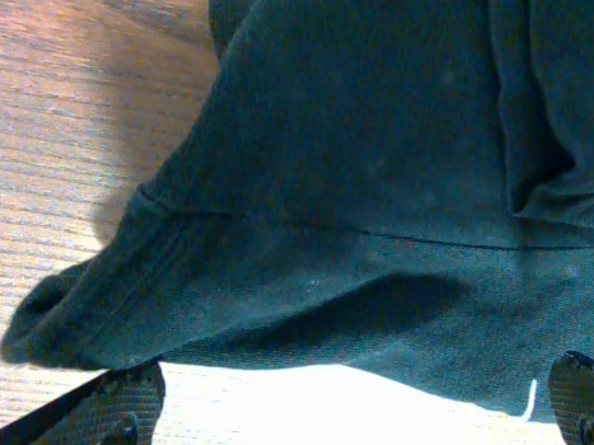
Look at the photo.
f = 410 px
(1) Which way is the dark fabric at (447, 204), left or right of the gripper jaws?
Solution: right
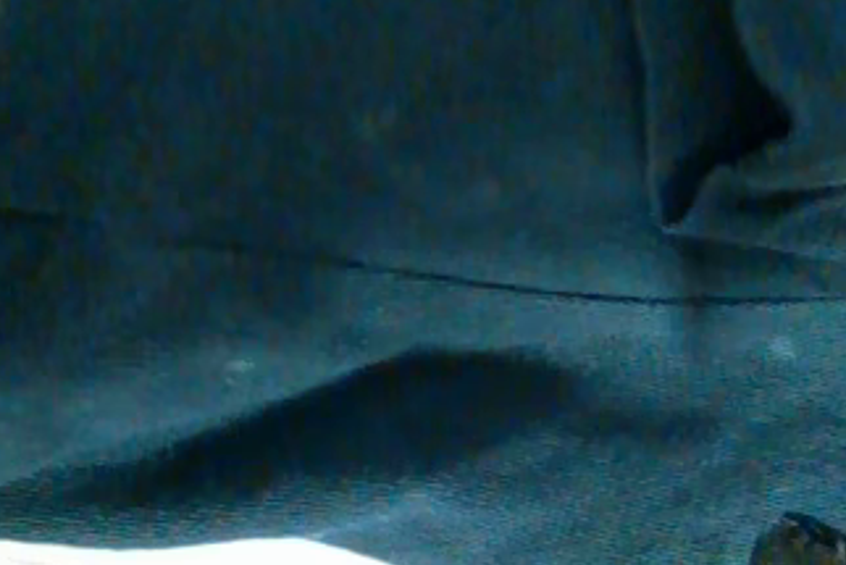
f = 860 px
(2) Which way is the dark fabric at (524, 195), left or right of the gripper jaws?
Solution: right
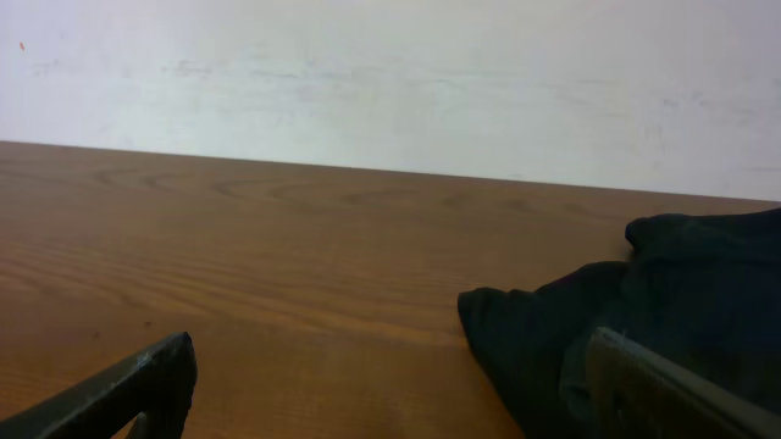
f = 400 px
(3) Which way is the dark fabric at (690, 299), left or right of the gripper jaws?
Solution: right
